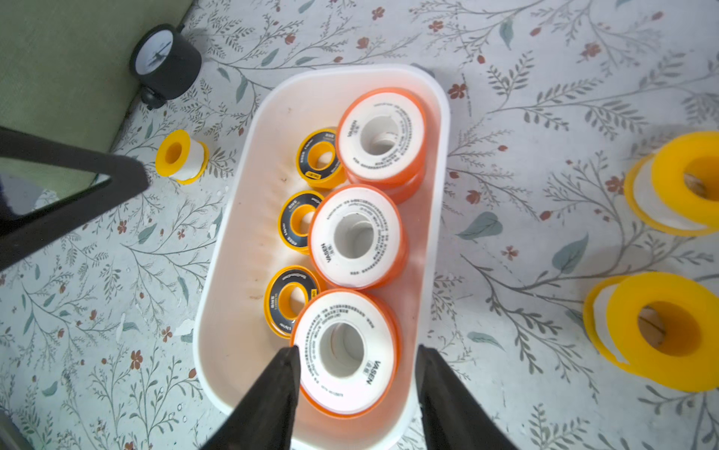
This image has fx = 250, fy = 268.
- From the wrist camera's view, which side of the small yellow spool seen at (183, 153) faces away from the gripper: right or left? Answer in JSON.
- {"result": "left"}
- A pointer held at the small yellow spool seen at (183, 153) should indicate the orange sealing tape spool seen at (363, 332). Which way in the image does it aim horizontally, left or right? Answer in JSON.
- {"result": "right"}
- If this image loads line by line from the top down, which of the small yellow spool seen at (183, 153) or the orange sealing tape spool seen at (363, 332) appears on screen first? Answer in JSON.
- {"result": "the small yellow spool"}
- Suppose a haze effect is added that grows stronger toward the top of the picture; which of the orange sealing tape spool seen at (363, 332) or the small yellow spool seen at (183, 153) looks hazier? Answer in JSON.
- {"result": "the small yellow spool"}
